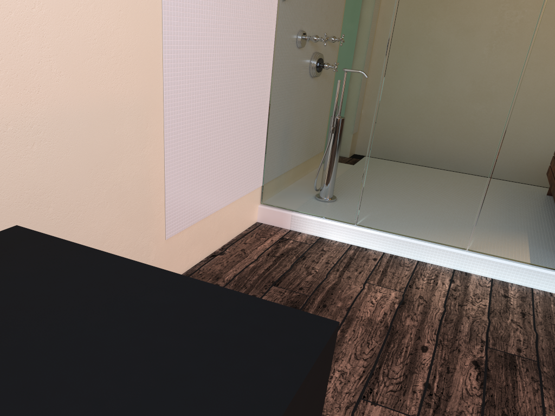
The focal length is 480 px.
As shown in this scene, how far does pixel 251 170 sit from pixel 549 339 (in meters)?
1.85

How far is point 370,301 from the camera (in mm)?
2454

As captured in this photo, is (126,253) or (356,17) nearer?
(126,253)

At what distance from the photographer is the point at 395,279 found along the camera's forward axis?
2.70 metres

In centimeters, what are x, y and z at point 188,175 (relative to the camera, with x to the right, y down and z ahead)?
(-43, -25, 235)

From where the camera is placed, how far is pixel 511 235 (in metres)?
2.68

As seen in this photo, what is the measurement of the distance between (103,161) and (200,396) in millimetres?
1332

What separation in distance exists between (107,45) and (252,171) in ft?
4.72

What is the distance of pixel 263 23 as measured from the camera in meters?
2.66

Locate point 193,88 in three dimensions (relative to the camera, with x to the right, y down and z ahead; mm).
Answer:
(-384, -637, 2204)

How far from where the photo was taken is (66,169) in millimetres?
1640

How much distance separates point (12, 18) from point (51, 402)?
1.15m

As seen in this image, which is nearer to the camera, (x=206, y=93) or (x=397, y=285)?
(x=206, y=93)

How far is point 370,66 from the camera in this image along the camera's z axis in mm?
2666

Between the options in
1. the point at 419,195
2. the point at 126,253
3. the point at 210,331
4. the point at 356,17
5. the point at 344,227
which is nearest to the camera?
the point at 210,331

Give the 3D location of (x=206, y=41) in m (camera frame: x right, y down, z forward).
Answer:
(-0.33, -0.85, 2.21)

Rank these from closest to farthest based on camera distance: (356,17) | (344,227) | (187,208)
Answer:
(187,208) < (356,17) < (344,227)

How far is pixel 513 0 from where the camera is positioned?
7.54ft

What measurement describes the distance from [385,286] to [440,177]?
0.70 meters

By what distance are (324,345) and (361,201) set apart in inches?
88.3

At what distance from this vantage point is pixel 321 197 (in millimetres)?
3073

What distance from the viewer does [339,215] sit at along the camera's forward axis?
307cm
